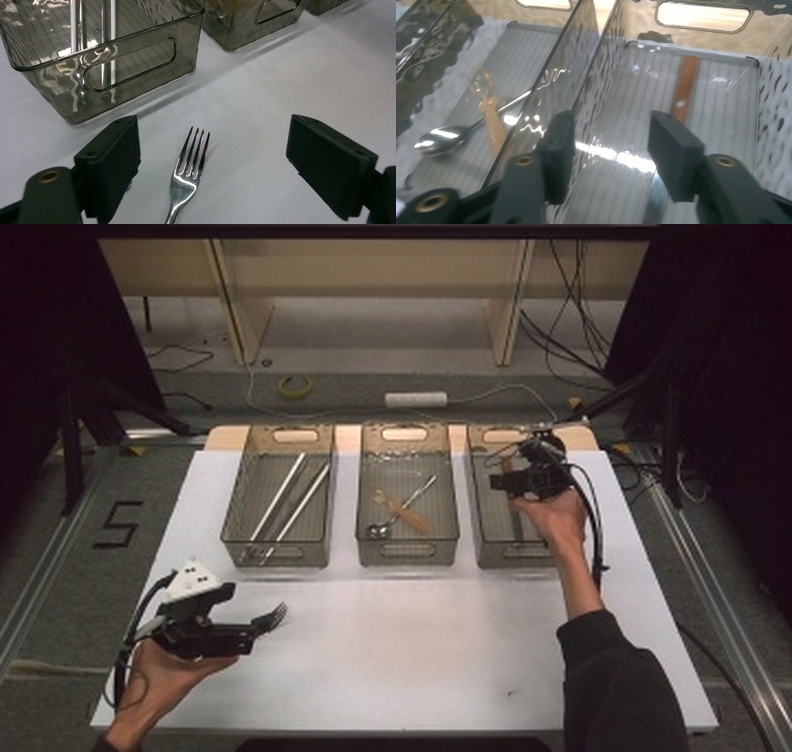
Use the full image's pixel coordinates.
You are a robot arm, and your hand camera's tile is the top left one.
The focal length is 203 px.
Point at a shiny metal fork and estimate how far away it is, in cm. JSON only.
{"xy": [187, 179], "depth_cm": 17.4}
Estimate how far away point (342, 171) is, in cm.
6.9
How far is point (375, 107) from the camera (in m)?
0.235
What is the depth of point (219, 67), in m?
0.252
